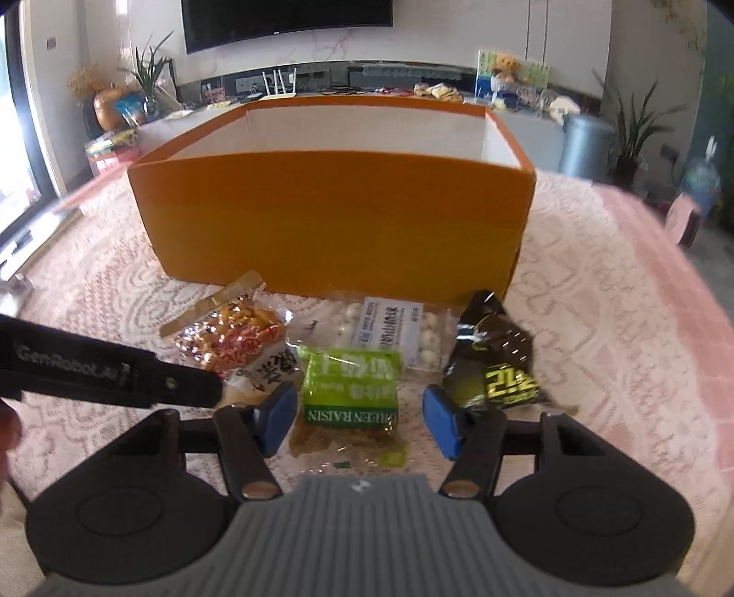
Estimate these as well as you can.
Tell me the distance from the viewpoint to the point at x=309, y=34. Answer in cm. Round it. 140 centimetres
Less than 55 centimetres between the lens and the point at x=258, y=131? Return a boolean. true
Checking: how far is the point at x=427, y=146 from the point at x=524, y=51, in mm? 1661 millimetres
